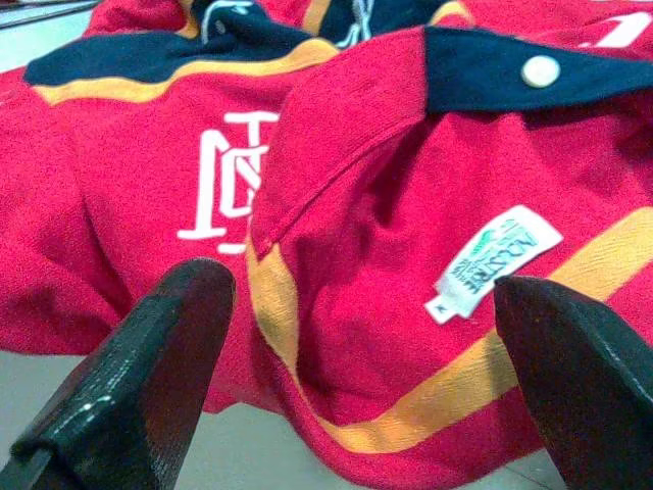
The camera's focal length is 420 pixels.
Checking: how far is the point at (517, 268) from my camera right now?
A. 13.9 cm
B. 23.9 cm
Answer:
A
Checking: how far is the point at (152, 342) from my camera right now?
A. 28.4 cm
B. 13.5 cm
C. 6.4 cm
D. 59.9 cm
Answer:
C
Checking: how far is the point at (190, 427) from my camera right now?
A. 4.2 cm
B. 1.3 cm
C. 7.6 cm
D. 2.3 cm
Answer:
C
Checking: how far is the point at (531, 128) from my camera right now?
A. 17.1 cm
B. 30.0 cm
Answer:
A
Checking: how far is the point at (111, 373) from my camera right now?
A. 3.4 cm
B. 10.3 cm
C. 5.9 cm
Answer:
C
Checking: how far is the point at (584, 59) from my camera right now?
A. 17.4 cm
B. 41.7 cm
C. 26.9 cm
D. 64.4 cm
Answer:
A
